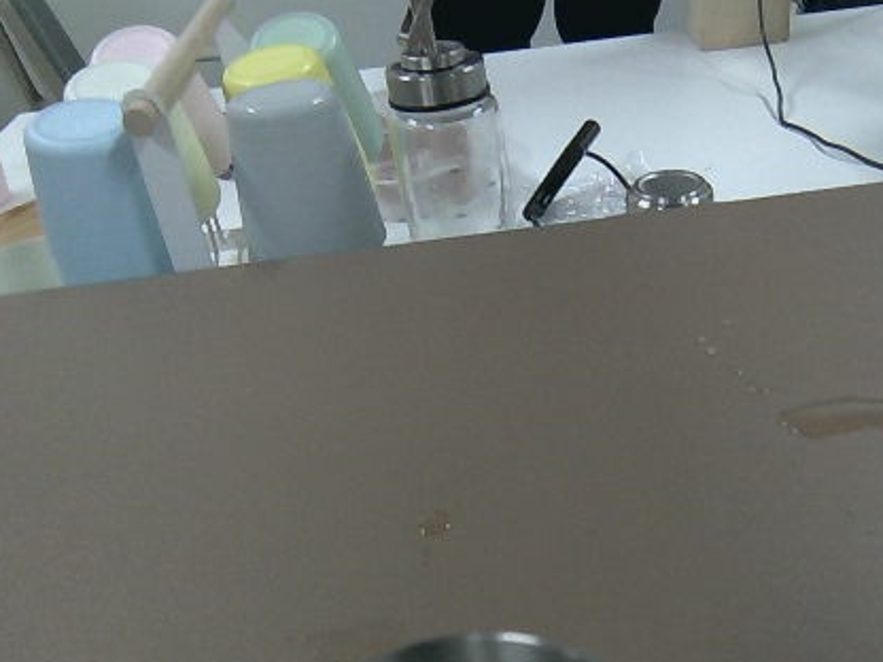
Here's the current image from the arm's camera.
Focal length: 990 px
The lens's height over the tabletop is 8.1 inches.
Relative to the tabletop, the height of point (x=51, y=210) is 0.8 inches.
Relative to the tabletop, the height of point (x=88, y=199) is 1.0 inches.
